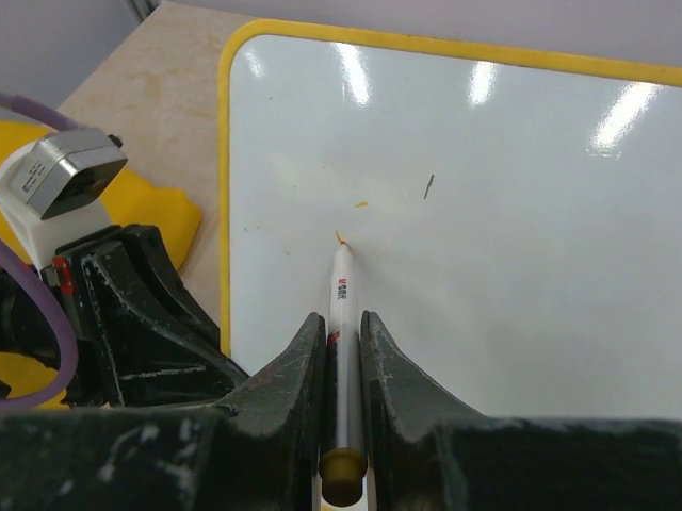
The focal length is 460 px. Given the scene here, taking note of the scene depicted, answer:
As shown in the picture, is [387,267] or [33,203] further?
[33,203]

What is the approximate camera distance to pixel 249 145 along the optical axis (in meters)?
0.216

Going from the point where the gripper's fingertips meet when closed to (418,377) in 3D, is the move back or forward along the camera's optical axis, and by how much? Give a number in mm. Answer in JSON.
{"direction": "back", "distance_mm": 56}

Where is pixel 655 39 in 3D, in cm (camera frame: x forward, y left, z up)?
(43.9, -31.2, 21.4)

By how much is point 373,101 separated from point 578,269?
0.108 metres

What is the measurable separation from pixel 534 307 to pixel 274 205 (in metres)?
0.127

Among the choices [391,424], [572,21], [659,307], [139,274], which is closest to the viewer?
[391,424]

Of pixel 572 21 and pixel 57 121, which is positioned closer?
pixel 57 121

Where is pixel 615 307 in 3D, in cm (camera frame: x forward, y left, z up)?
(18.1, -11.1, -2.1)

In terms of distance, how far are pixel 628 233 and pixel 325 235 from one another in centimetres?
12.7

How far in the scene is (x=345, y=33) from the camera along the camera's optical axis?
183mm

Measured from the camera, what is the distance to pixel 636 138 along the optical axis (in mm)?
158

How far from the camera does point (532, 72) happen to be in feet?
0.537

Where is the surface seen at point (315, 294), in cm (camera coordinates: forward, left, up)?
(23.4, 1.2, -2.0)

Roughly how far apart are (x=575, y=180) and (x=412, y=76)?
0.074m

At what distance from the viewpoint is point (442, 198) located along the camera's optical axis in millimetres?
192

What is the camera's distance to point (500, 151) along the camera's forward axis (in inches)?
6.98

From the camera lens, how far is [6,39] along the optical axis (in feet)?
1.814

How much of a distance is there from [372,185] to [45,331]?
21.0 cm

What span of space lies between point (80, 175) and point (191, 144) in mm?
296

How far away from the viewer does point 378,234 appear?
0.209 m

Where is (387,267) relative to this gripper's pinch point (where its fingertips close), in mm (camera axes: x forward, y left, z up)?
(65, -19, 16)

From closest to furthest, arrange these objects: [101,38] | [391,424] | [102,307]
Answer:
[391,424] < [102,307] < [101,38]

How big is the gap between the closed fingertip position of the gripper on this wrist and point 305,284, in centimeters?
8.8

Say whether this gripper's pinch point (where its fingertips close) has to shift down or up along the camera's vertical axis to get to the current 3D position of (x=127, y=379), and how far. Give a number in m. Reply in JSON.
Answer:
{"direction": "down", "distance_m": 0.051}

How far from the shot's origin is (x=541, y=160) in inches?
6.80

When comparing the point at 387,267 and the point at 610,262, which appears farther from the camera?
the point at 387,267
